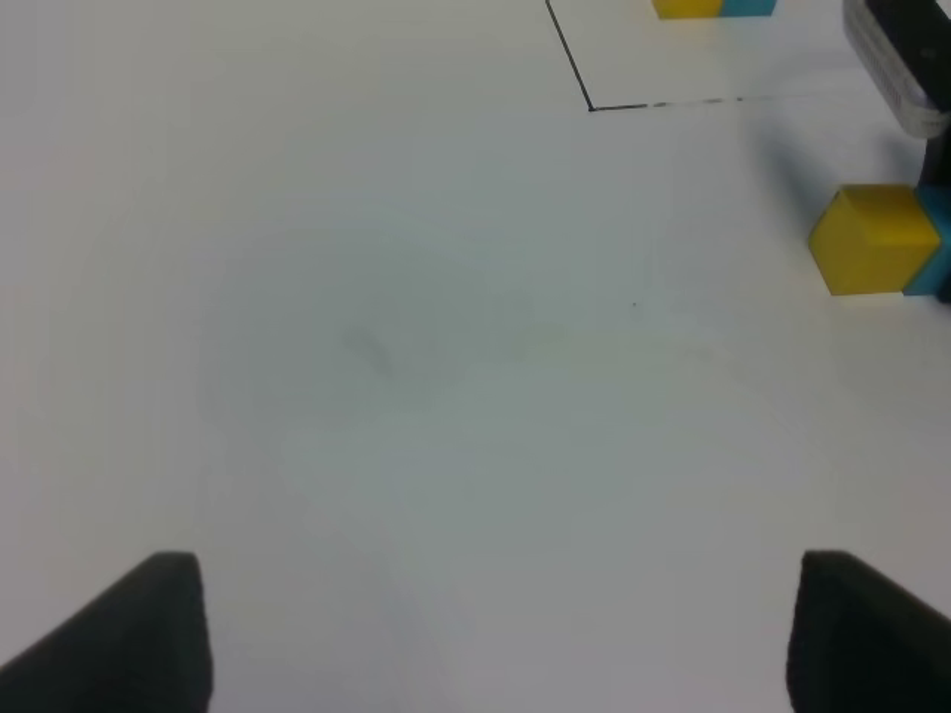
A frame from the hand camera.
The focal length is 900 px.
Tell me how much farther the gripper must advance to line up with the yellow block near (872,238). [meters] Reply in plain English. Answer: Close to 0.319 m.
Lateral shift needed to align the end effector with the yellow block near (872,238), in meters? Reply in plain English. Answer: About 0.184 m to the right.
